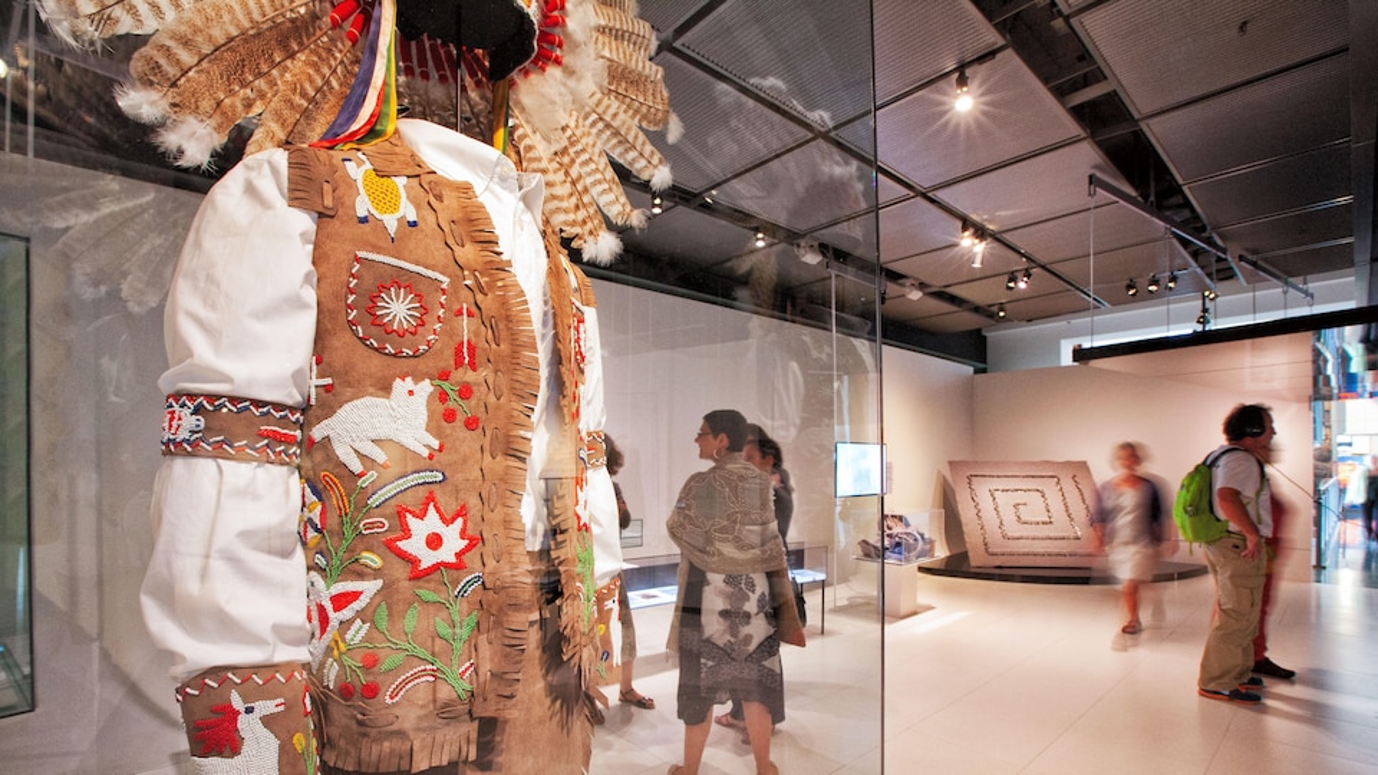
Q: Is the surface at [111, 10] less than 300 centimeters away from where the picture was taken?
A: Yes
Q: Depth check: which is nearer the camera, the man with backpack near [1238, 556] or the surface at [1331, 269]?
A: The man with backpack near [1238, 556]
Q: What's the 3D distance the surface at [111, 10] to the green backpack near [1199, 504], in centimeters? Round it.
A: Approx. 534 centimeters
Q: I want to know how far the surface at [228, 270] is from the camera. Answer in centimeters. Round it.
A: Approx. 149 centimeters
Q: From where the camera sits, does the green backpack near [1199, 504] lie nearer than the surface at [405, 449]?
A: No
